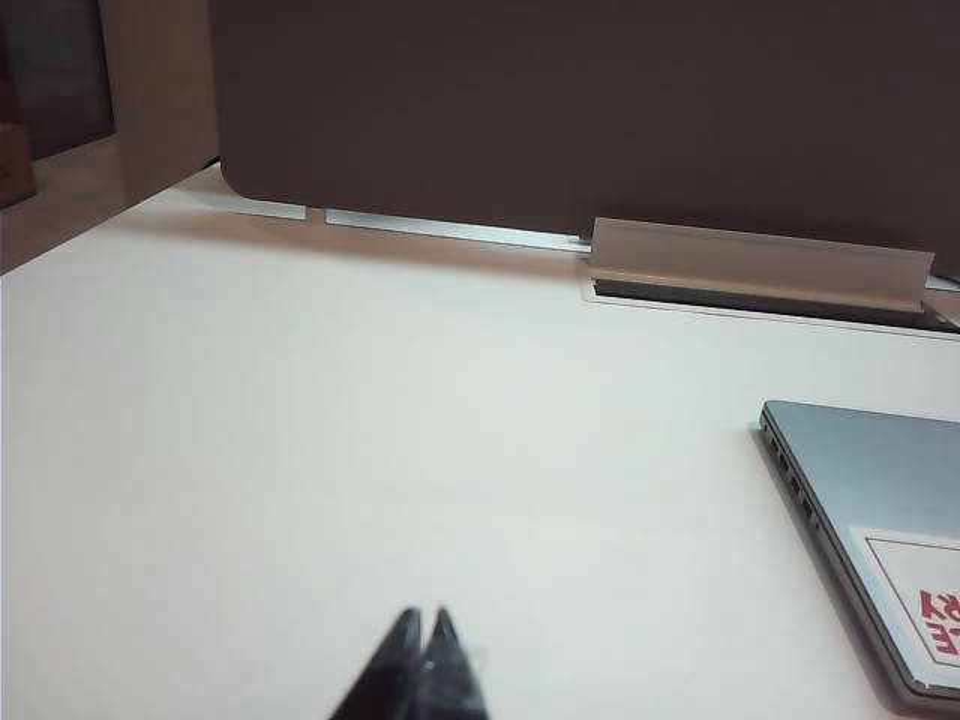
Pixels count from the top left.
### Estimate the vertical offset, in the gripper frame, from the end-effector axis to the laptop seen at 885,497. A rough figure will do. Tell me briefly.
It's 172 millimeters down in the gripper's frame.

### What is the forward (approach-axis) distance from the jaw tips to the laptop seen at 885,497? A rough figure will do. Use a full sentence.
The along-axis distance from the fingertips to the laptop seen at 885,497 works out to 235 millimeters.

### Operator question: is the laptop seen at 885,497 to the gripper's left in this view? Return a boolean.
false

